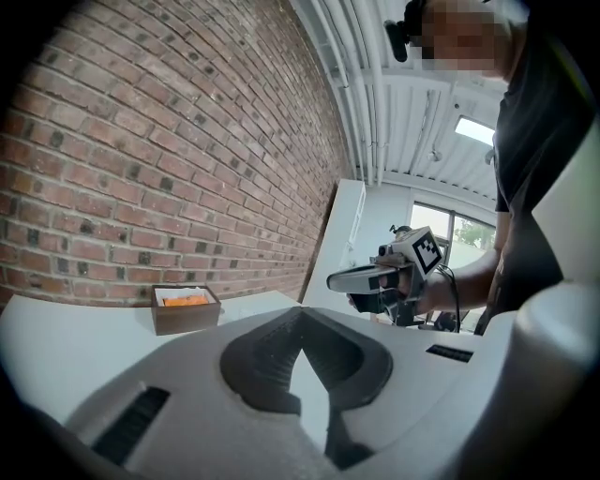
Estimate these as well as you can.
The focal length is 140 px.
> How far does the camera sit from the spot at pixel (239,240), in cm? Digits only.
63.9
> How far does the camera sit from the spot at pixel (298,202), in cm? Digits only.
99.8
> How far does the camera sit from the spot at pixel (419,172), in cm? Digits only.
202.4
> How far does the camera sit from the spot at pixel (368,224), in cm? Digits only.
242.3
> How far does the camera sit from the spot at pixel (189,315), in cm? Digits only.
32.2
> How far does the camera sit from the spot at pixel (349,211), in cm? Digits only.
137.6
